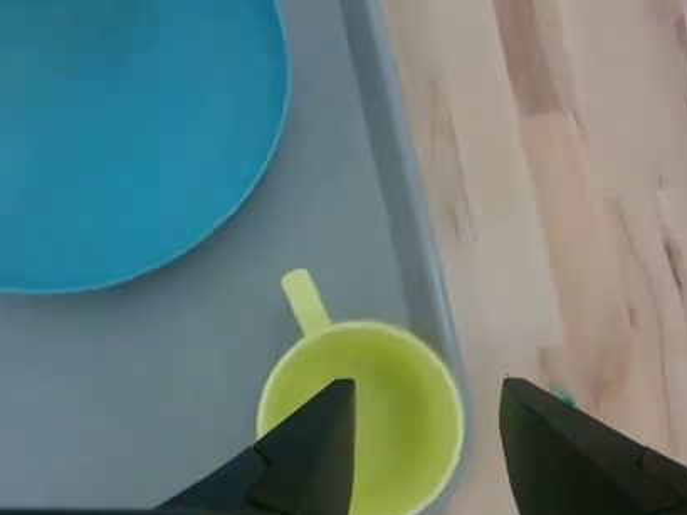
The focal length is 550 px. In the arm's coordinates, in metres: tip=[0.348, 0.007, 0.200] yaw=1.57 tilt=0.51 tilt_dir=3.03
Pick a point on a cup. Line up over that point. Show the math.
Cup: pixel (410, 408)
Where the gripper would land: (373, 391)
Offset right in the picture ≈ 0.019 m
Offset up in the picture ≈ -0.009 m
Picture right, in the arm's axes = (cos(yaw), sin(yaw)) = (cos(1.57), sin(1.57)) = (0.001, 1.000)
Picture up, in the arm's axes = (-sin(yaw), cos(yaw)) = (-1.000, 0.001)
Move = offset right × picture right + offset up × picture up = 0.019 × (0.001, 1.000) + (-0.009) × (-1.000, 0.001) = (0.009, 0.019) m
Target = tip + move = (0.348, 0.007) + (0.009, 0.019) = (0.357, 0.026) m
Length of the move = √(0.009² + 0.019²) = 0.021 m
Lined up before moving (within 0.02 m)? 0.021 ≥ 0.02, so no
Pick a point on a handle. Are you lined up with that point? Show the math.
Handle: pixel (301, 292)
Where the gripper would land: (373, 391)
Offset right in the picture ≈ -0.036 m
Offset up in the picture ≈ 0.044 m
Picture right, in the arm's axes = (cos(yaw), sin(yaw)) = (cos(1.57), sin(1.57)) = (0.001, 1.000)
Picture up, in the arm's axes = (-sin(yaw), cos(yaw)) = (-1.000, 0.001)
Move = offset right × picture right + offset up × picture up = -0.036 × (0.001, 1.000) + 0.044 × (-1.000, 0.001) = (-0.044, -0.036) m
Target = tip + move = (0.348, 0.007) + (-0.044, -0.036) = (0.304, -0.029) m
Length of the move = √((-0.044)² + (-0.036)²) = 0.057 m
Lined up (within 0.02 m)? 0.057 ≥ 0.02, so no
